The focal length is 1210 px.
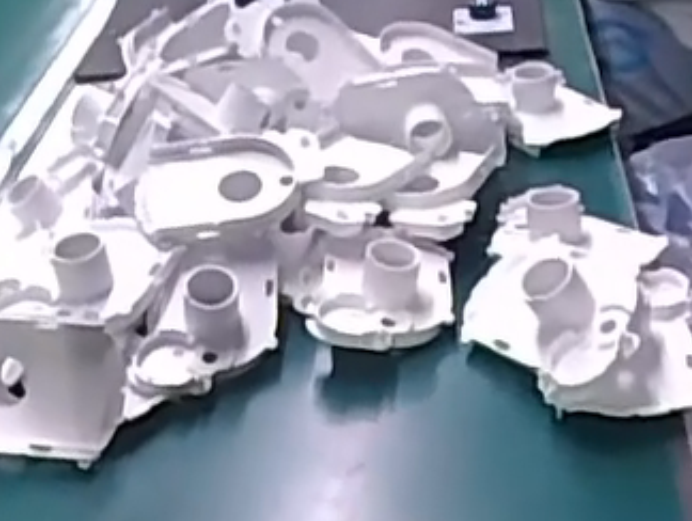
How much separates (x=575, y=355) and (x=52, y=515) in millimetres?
238

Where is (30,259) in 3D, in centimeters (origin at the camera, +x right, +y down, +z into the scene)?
(-17.0, 0.0, 63.9)

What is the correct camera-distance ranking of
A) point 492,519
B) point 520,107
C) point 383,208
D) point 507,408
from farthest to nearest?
point 520,107 > point 383,208 > point 507,408 > point 492,519

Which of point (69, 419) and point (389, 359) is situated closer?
point (69, 419)

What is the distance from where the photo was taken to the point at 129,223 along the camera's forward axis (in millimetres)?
623

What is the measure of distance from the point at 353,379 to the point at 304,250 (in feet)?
0.26

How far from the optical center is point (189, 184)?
634 mm

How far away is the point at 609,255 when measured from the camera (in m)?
0.64

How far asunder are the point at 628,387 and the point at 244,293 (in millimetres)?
181

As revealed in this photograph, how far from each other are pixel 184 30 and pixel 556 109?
0.24m

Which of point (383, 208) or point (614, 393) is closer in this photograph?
point (614, 393)

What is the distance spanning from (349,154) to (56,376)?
0.726ft

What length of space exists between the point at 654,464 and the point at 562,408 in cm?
4.3

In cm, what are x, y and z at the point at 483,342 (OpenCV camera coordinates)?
(6.5, 3.9, 58.9)

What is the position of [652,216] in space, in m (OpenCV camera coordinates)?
(0.222, -0.033, 0.909)

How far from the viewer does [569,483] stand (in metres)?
0.53

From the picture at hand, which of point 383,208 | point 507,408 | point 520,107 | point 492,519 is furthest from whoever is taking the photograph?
point 520,107

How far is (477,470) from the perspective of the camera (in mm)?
538

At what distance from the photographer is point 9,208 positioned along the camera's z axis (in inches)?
25.83

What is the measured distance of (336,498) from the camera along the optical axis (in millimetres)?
513

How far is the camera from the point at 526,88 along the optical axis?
764 mm

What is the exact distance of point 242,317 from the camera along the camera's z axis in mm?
588

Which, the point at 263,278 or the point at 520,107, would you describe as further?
the point at 520,107
